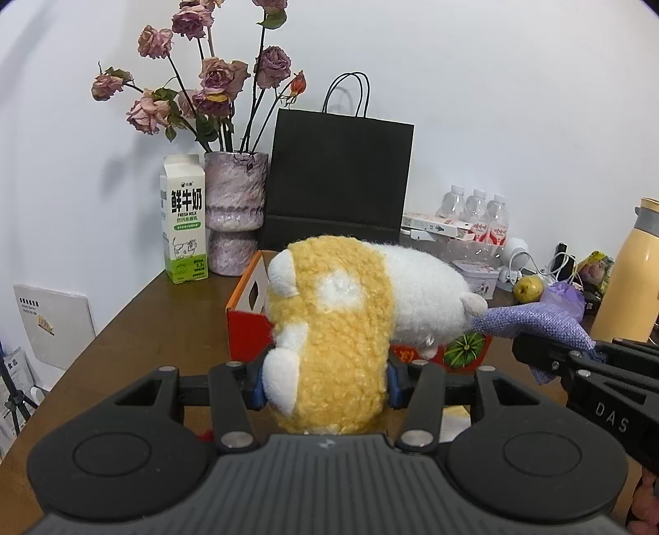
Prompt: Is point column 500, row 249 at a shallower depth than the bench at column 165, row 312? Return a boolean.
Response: false

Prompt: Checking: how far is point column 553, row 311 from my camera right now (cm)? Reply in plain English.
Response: Point column 553, row 311 appears at a camera distance of 15 cm.

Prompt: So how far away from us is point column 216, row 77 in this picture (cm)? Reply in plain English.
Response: The z-distance from the camera to point column 216, row 77 is 36 cm.

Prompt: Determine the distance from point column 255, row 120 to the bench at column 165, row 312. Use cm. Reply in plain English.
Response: Point column 255, row 120 and the bench at column 165, row 312 sit about 42 cm from each other.

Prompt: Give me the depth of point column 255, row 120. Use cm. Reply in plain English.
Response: The range from the camera to point column 255, row 120 is 57 cm.

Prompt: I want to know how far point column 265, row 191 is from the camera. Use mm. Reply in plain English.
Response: The depth of point column 265, row 191 is 560 mm.

